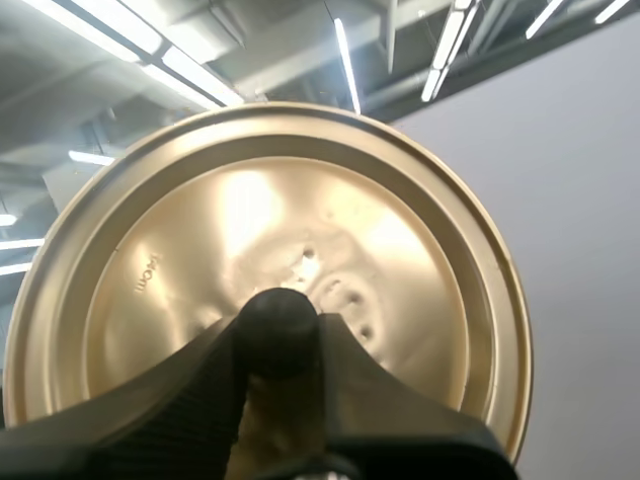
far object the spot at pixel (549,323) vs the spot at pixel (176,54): The spot at pixel (176,54).
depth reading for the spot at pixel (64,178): 3.50 meters.
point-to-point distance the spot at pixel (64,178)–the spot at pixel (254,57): 2.03 meters.
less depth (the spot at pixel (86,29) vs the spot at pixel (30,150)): The spot at pixel (86,29).
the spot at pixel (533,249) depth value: 0.46 meters.
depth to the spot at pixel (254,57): 3.02 meters.
